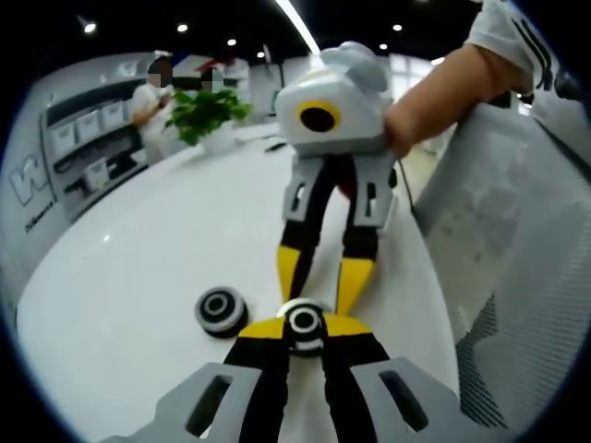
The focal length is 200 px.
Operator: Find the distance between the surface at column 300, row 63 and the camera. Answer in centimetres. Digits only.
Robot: 338.9
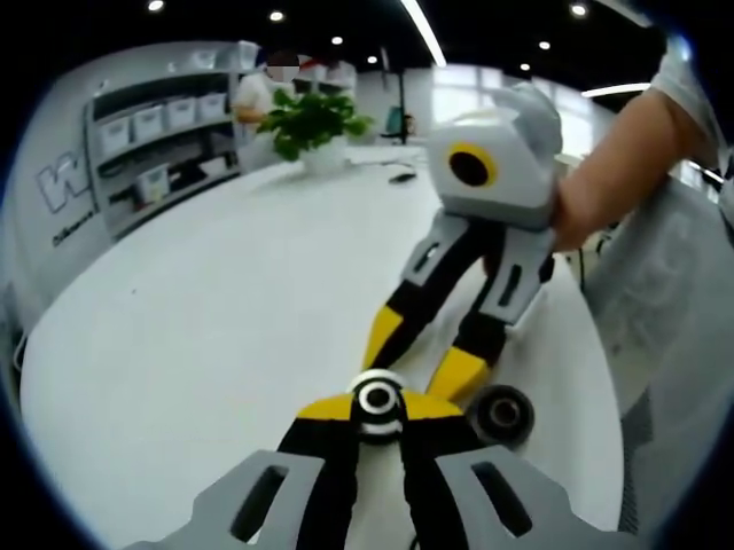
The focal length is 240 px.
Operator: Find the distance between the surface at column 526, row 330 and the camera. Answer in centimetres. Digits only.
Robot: 17.5
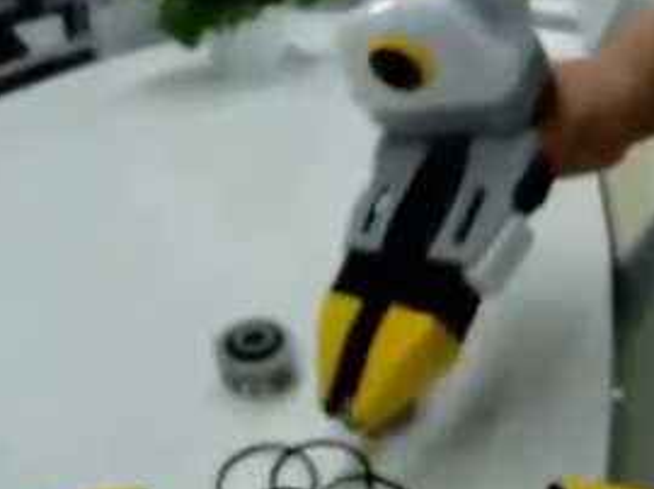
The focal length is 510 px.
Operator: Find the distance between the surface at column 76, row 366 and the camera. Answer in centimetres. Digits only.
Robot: 26.5
